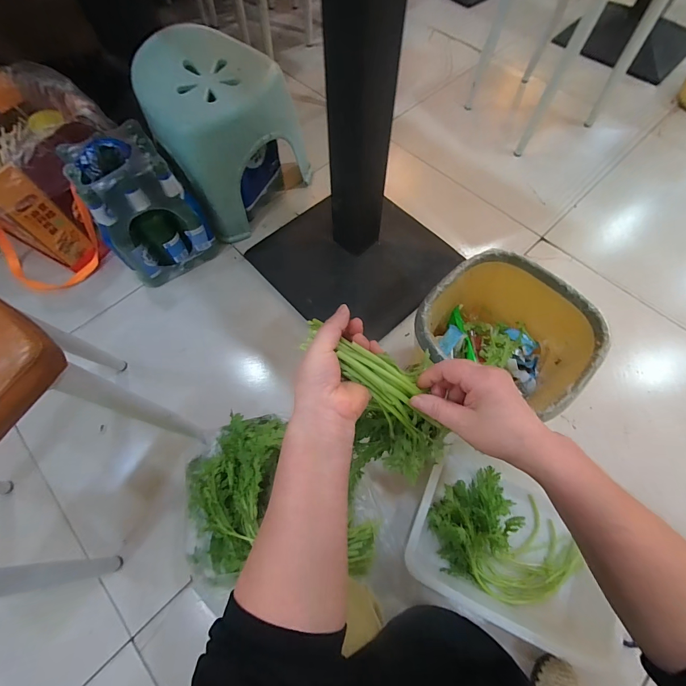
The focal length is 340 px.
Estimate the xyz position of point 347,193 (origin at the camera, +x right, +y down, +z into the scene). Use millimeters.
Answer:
(8, -288, 659)

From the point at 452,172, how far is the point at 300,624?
116.9 cm

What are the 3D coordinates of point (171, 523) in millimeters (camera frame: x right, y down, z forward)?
(-315, 331, 626)

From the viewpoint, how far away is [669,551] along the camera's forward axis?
243 mm

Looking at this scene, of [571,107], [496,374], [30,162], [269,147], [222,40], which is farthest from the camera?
[571,107]

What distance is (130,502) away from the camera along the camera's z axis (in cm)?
64.5

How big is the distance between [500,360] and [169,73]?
0.873 m

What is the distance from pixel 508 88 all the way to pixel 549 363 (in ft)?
3.814

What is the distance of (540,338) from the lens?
1.944 ft

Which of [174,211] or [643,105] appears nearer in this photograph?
[174,211]

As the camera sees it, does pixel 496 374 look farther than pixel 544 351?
No

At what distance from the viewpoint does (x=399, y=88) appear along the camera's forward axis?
1151 millimetres

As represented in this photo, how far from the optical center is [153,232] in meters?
0.738

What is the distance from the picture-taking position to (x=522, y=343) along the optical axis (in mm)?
601

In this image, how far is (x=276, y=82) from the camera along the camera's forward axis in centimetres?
73.2

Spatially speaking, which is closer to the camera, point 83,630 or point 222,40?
point 83,630

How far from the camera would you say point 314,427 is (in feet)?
0.945

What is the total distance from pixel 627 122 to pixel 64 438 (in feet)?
5.605

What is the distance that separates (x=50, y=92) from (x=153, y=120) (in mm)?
226

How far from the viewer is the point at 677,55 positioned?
50.15 inches

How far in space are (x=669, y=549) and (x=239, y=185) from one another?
2.911 ft

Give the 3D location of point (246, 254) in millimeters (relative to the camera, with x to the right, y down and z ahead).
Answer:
(-250, -229, 880)

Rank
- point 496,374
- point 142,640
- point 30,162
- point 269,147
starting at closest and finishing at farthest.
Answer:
point 496,374 → point 142,640 → point 30,162 → point 269,147
